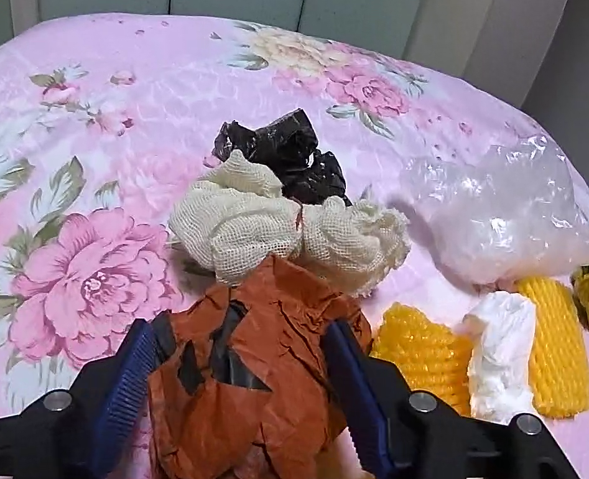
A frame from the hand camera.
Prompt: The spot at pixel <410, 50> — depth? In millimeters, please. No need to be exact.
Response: about 1084 millimeters

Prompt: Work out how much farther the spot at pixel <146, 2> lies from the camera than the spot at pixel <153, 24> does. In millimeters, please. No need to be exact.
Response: about 502 millimeters

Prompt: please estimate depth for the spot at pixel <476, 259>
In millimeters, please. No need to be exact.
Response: about 179 millimeters

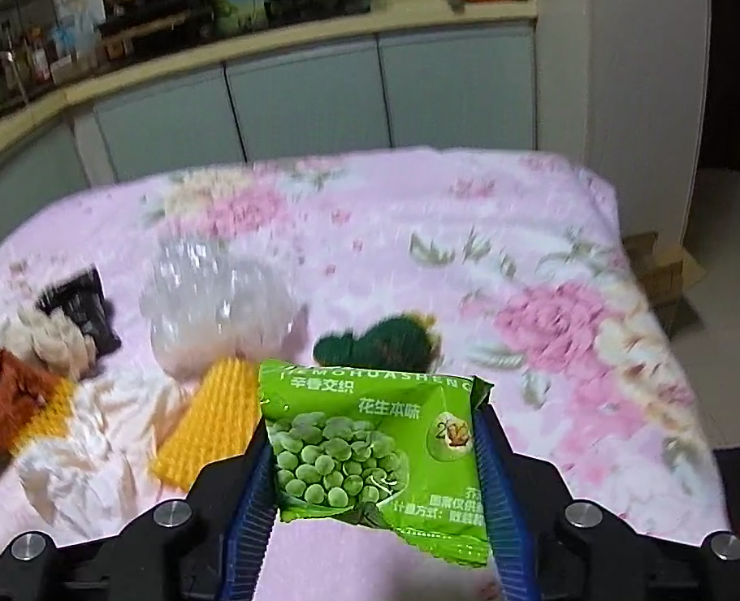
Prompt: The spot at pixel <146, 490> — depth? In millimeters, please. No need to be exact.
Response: about 221 millimeters

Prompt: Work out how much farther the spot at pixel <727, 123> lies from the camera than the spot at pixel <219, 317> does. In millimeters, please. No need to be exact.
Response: about 1490 millimeters

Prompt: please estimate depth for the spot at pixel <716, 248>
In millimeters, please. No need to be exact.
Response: about 1391 millimeters

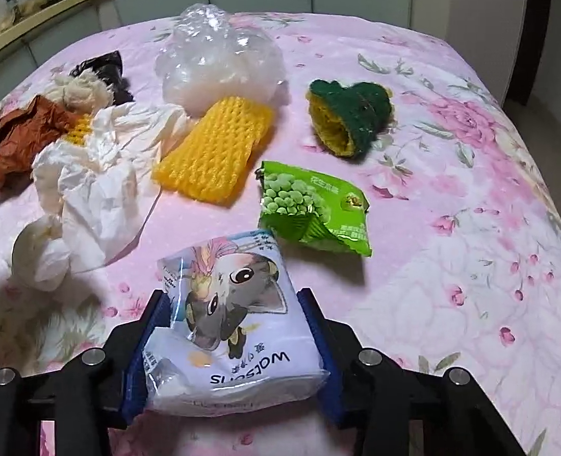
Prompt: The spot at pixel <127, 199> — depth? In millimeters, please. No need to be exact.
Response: about 149 millimeters

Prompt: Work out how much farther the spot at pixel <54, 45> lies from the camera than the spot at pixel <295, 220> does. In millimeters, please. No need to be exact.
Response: about 521 millimeters

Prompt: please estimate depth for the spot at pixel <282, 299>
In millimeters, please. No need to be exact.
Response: about 95 millimeters

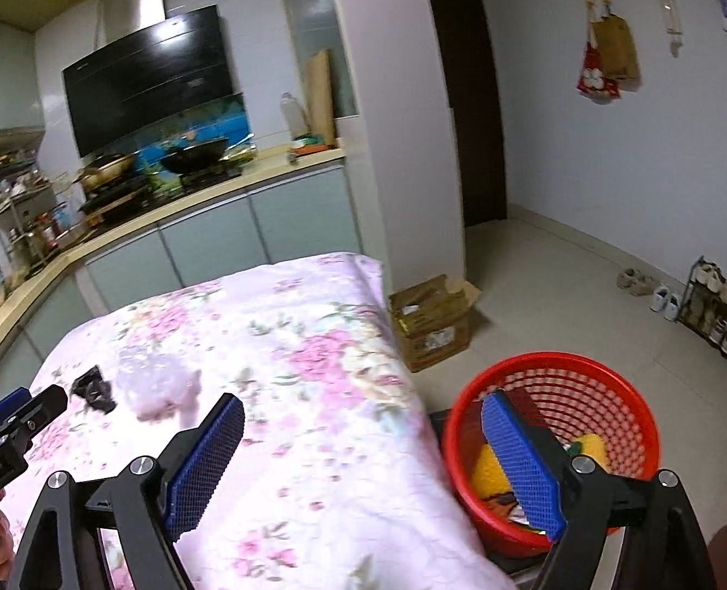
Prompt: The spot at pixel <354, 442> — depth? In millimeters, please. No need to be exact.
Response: about 251 millimeters

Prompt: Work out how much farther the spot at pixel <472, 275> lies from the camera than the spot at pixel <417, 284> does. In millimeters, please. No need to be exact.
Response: about 462 millimeters

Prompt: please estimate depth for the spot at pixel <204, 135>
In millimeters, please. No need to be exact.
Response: about 1419 millimeters

